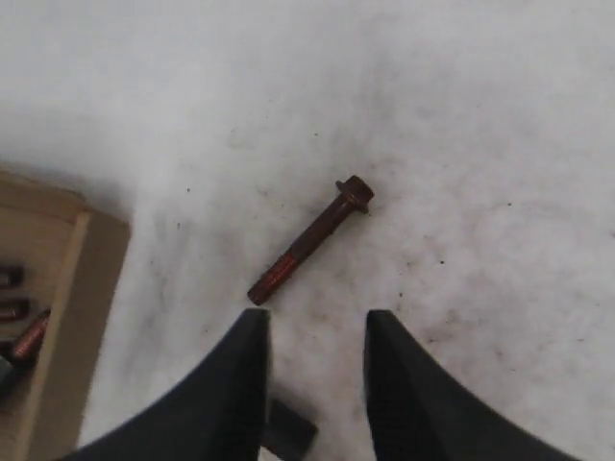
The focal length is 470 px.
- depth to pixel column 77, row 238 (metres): 0.200
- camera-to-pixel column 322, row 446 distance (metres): 0.207
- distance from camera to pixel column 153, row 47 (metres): 0.258
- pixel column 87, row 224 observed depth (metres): 0.203
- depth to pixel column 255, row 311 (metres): 0.112
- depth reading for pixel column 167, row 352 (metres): 0.223
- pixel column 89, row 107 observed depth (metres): 0.254
